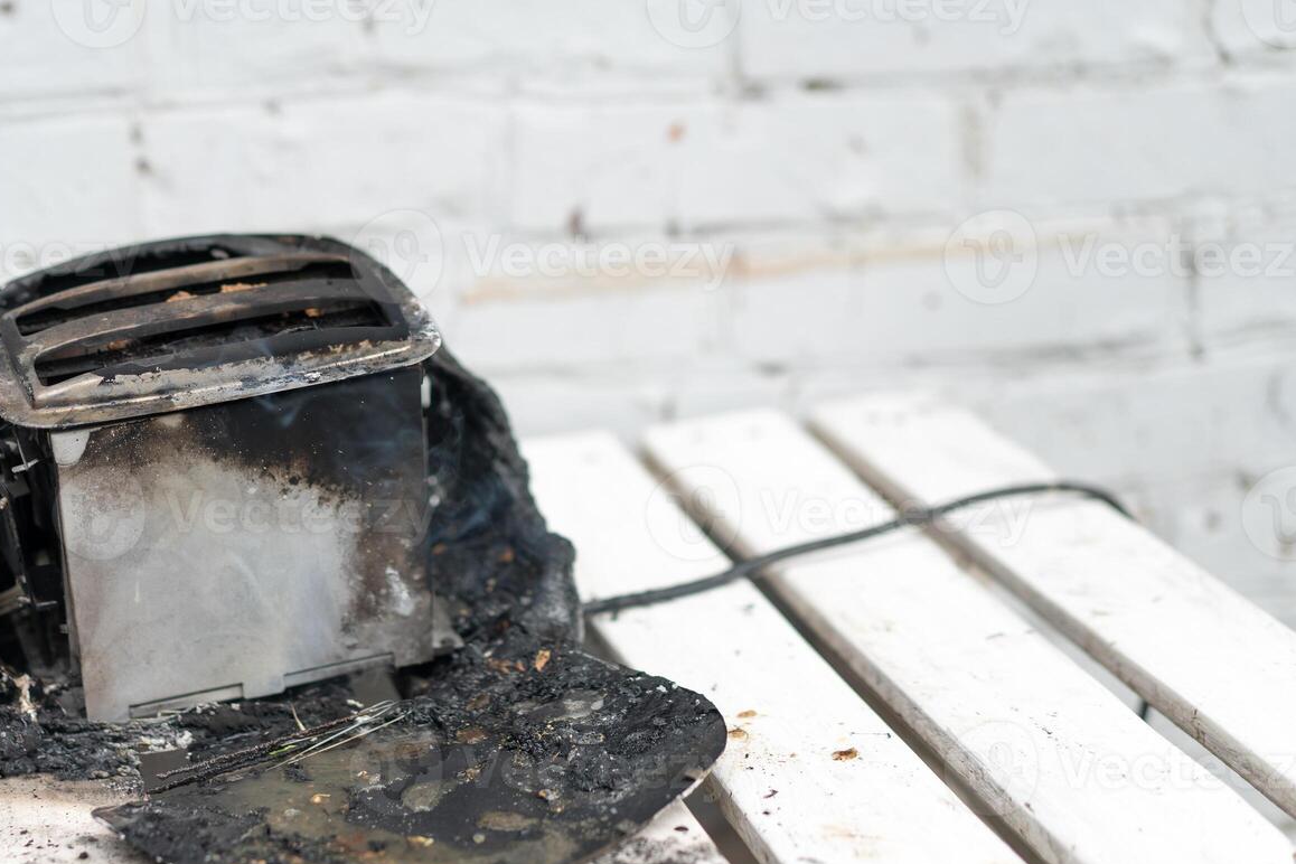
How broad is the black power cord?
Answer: 0.6 cm
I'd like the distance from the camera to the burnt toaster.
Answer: 103.7 cm
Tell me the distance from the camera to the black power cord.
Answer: 124.2 cm
